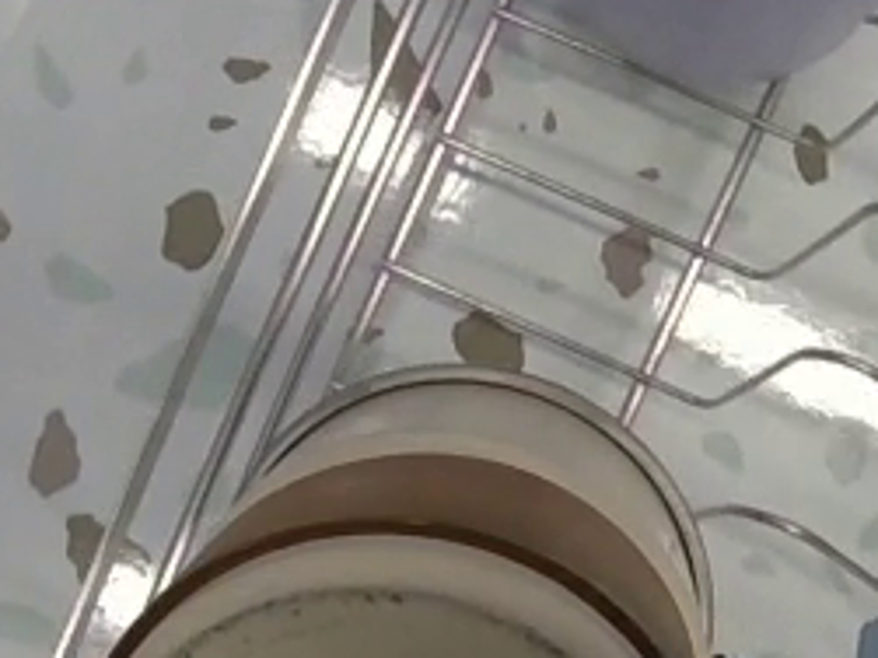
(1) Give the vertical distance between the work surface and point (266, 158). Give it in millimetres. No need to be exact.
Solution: approximately 0 millimeters
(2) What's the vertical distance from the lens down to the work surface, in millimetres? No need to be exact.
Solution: approximately 330 millimeters
